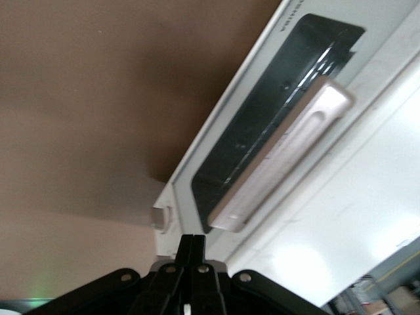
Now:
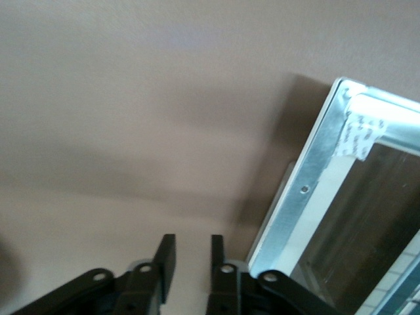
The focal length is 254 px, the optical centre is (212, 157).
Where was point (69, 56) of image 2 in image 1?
out of view
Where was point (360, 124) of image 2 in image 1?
out of view
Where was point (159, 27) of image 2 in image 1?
out of view
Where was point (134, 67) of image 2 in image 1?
out of view
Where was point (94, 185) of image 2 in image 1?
out of view
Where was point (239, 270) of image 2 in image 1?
on the gripper
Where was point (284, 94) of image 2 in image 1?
out of view
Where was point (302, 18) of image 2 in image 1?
out of view
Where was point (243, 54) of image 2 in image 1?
out of view
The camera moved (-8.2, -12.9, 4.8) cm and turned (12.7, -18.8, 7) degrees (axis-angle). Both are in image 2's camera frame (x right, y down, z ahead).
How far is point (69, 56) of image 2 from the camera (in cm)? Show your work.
Same point in image 1: out of view, so can't triangulate
Depth by eye ≈ 18.7 cm
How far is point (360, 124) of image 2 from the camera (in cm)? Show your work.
Same point in image 1: out of view, so can't triangulate
Depth by eye ≈ 17.8 cm
